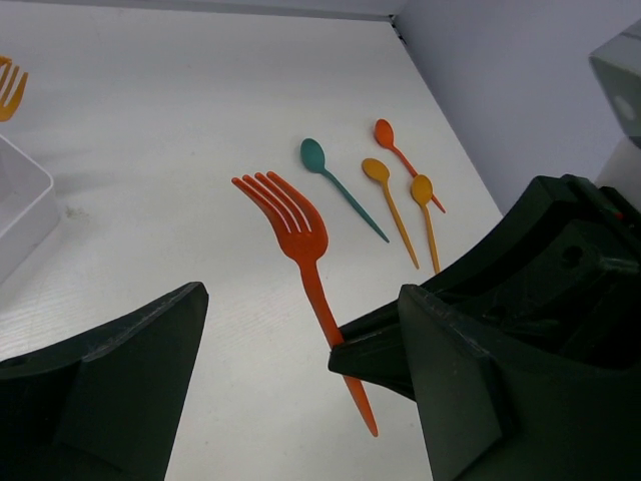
**Question:** Which is at less depth: the spot at 49,291 or the orange fork at 301,242?
(A) the spot at 49,291
(B) the orange fork at 301,242
**Answer:** B

**Question:** How far apart are the orange fork at 301,242 and the spot at 470,388 in real space, point to point?
(A) 4.6 centimetres
(B) 8.8 centimetres
**Answer:** B

**Question:** Is the spot at 38,459 nearer to the camera than the spot at 444,278, or the other way round?
(A) the spot at 444,278
(B) the spot at 38,459
**Answer:** B

